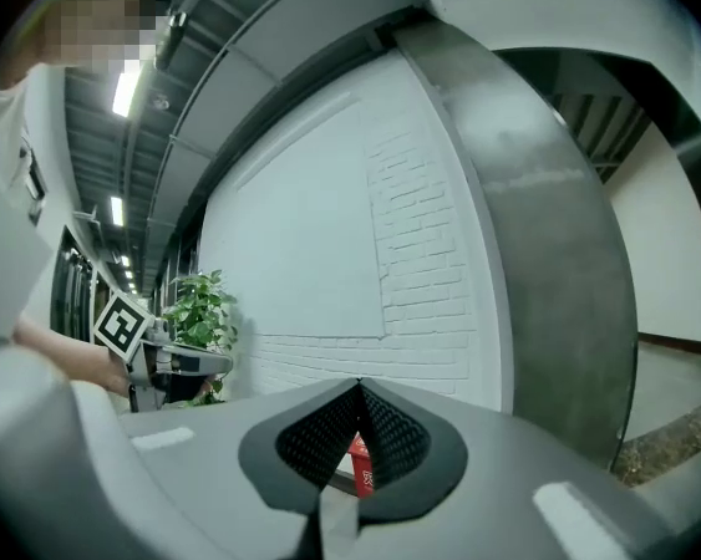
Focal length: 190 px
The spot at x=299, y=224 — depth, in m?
1.215m
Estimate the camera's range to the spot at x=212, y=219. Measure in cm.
249.3cm
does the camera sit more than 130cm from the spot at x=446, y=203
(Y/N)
N
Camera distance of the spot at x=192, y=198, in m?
2.955m
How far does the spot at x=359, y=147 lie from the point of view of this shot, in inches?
40.0in
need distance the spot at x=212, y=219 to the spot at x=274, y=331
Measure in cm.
240.7cm
